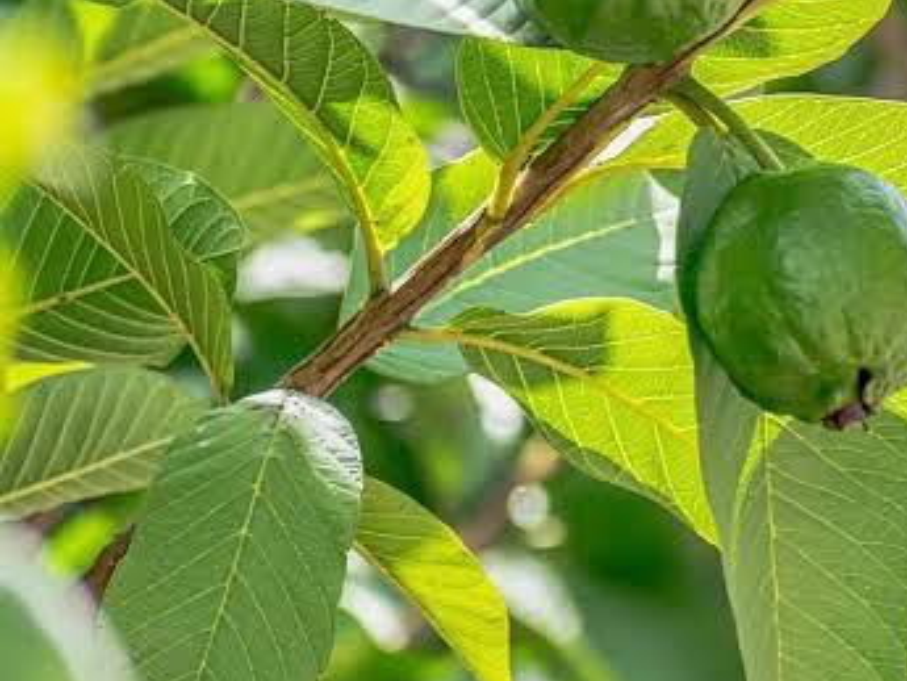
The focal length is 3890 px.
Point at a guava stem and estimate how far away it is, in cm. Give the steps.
Location: (726, 119)
Opposite edges: (679, 82), (782, 166)
Apparent size = √((782 - 679)² + (166 - 82)²) = 133 px
True size ≈ 2.4 cm
Distance from the camera = focal length · true size / apparent size = 3890 · 2.4 / 133 = 70.2 cm
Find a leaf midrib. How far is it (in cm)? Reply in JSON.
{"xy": [232, 569], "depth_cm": 72.1}
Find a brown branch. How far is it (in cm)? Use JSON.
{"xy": [529, 190], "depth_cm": 73.0}
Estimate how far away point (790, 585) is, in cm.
73.7
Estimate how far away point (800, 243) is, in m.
0.678
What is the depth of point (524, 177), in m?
0.735
